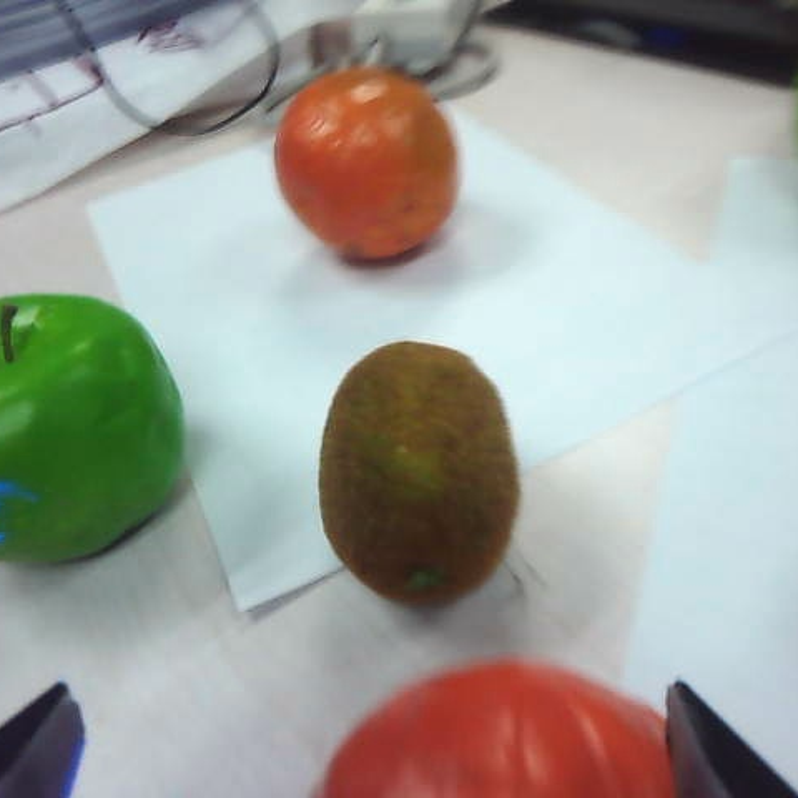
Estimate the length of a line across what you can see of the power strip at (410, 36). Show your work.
Actual span ≈ 6.5 cm
Edge pixels: (353, 36), (459, 36)
Span in the image = 459 - 353 = 106 px
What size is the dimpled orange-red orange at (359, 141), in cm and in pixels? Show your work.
Actual span ≈ 7.6 cm
Edge pixels: (336, 71), (396, 253)
Span in the image = √((396 - 336)² + (253 - 71)²) = 192 px
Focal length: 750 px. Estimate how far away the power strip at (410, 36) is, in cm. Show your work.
Depth = focal length × actual span / span in the image = 750 × 6.5 / 106 = 46.0 cm
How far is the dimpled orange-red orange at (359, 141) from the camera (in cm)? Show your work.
Depth = focal length × actual span / span in the image = 750 × 7.6 / 192 = 29.7 cm
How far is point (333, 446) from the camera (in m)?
0.191
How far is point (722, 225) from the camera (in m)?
0.320
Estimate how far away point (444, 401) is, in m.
0.187
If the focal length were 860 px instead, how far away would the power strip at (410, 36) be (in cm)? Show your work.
Depth = focal length × actual span / span in the image = 860 × 6.5 / 106 = 52.7 cm
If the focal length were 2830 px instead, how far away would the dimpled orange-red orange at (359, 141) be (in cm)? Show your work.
Depth = focal length × actual span / span in the image = 2830 × 7.6 / 192 = 112.0 cm
